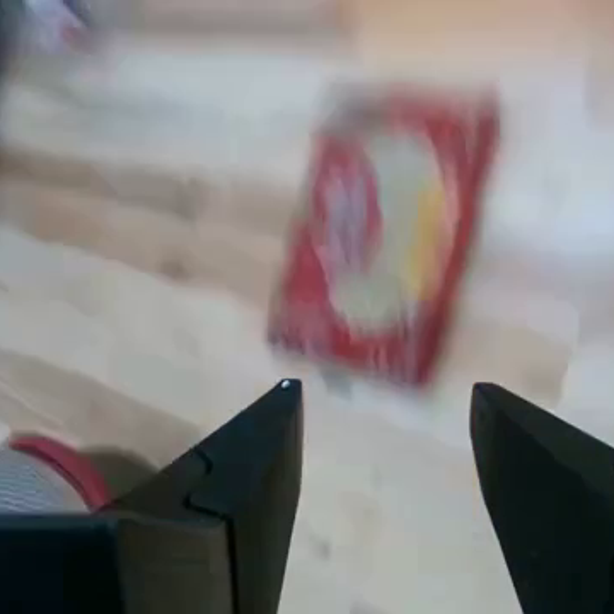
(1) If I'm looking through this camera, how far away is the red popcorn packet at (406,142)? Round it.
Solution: around 0.32m
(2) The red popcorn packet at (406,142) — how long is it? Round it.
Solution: around 0.17m
